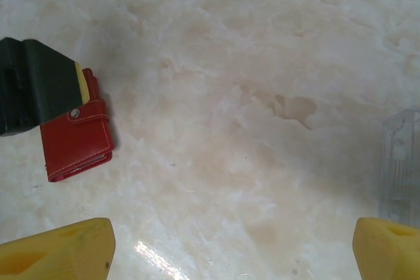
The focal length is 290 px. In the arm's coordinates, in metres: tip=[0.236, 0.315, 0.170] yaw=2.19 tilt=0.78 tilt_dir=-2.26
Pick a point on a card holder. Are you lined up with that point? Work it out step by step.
Card holder: pixel (76, 146)
Going straight down, the gripper lands at: (280, 219)
Error right in the image ~ -0.202 m
Error up in the image ~ 0.070 m
Image right, in the arm's axes = (cos(yaw), sin(yaw)) = (cos(2.19), sin(2.19)) = (-0.580, 0.814)
Image up, in the arm's axes = (-sin(yaw), cos(yaw)) = (-0.814, -0.580)
Move = error right * image right + error up * image up = -0.202 * (-0.580, 0.814) + 0.070 * (-0.814, -0.580) = (0.060, -0.205) m
New position = tip + move = (0.236, 0.315) + (0.060, -0.205) = (0.296, 0.110) m
Length of the move = sqrt(0.060**2 + (-0.205)**2) = 0.214 m
Lined up (within 0.02 m)? 0.214 >= 0.02, so no
